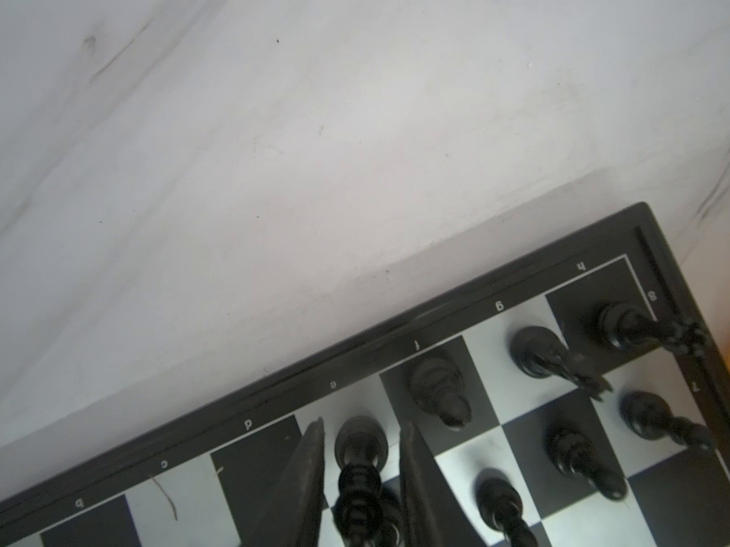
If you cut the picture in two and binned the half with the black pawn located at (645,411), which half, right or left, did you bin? right
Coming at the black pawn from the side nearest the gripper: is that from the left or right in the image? left
